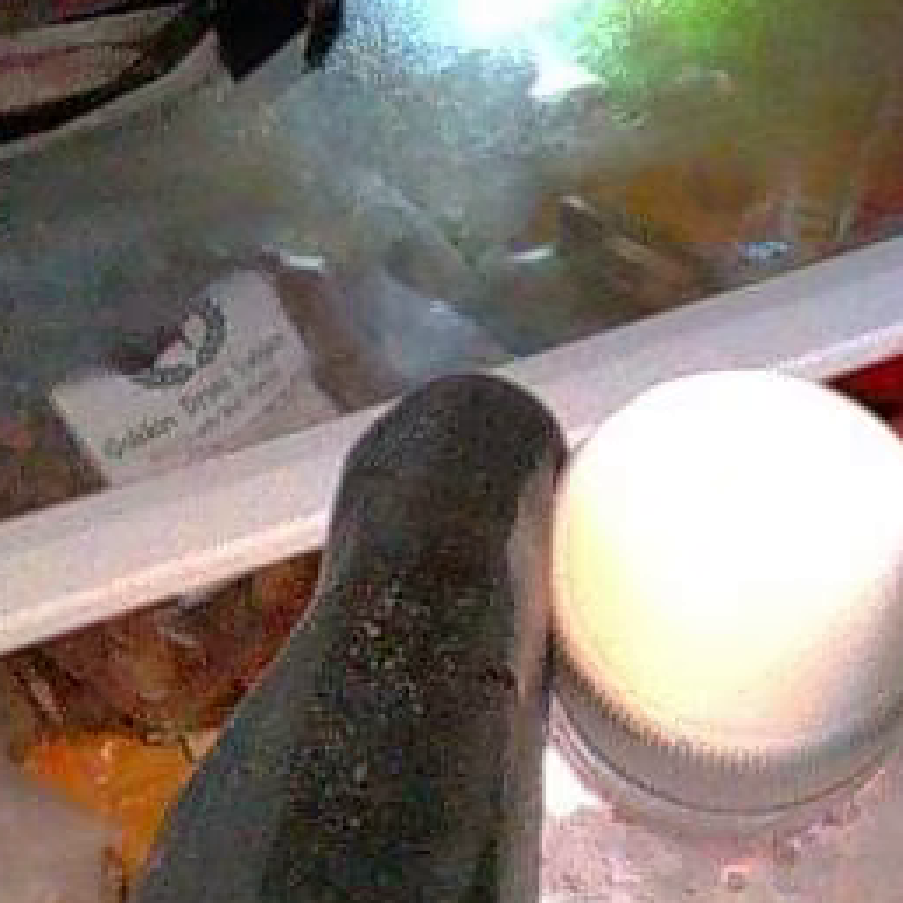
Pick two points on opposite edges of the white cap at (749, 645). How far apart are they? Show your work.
True span ~ 2.9 cm
Edge pixels: (749, 372), (749, 810)
Span in the image = 810 - 372 = 438 px
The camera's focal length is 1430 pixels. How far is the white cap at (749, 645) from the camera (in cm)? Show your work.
Depth = focal length * true span / span in the image = 1430 * 2.9 / 438 = 9.5 cm
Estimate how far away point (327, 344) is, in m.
0.282
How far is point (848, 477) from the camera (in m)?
0.093
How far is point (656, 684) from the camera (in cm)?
8.6
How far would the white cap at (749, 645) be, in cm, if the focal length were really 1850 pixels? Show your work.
Depth = focal length * true span / span in the image = 1850 * 2.9 / 438 = 12.2 cm
